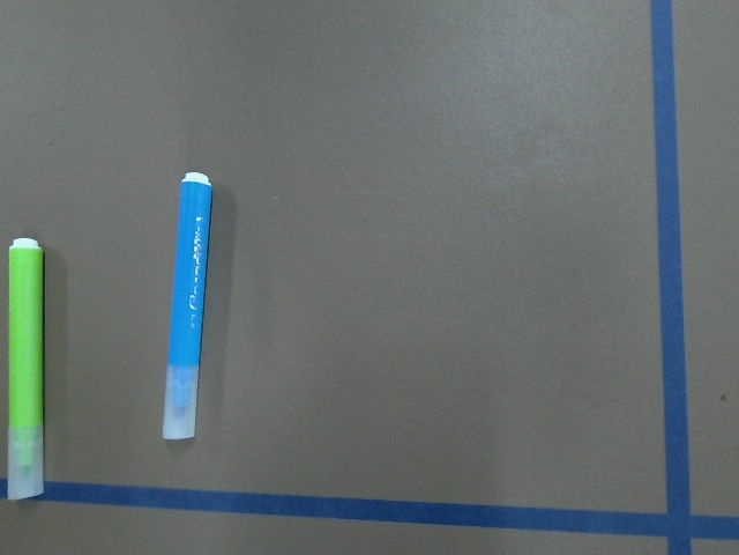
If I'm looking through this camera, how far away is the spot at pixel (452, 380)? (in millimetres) 258 mm
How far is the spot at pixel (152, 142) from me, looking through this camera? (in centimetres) 29.2 cm
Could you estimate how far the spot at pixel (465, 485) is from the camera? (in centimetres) 25.2 cm
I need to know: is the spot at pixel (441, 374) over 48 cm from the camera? no
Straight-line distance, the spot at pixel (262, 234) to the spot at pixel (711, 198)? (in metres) 0.220 m
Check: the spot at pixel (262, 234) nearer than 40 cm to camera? yes
